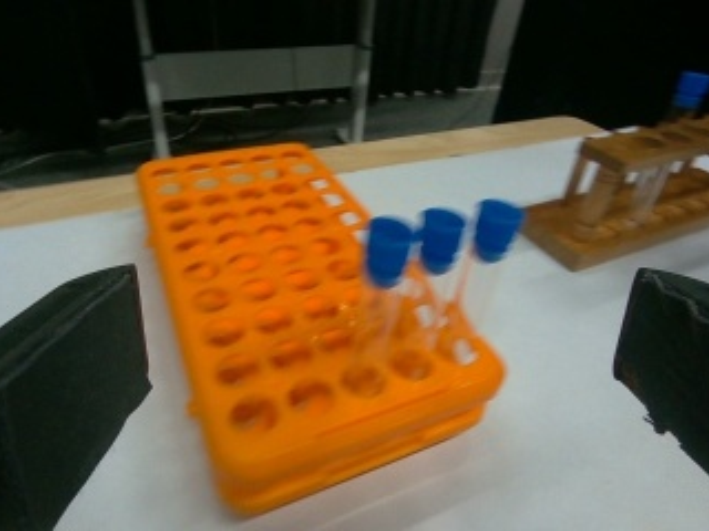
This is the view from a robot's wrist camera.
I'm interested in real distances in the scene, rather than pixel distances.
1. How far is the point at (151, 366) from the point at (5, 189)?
Approximately 169.0cm.
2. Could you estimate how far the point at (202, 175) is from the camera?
Approximately 31.6cm.
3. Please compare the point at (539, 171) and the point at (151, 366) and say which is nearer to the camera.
The point at (151, 366) is in front.
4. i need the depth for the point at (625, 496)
Depth: 21.6cm.
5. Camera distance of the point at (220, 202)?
Maybe 29.9cm.
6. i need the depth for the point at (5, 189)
Its depth is about 153.5cm.
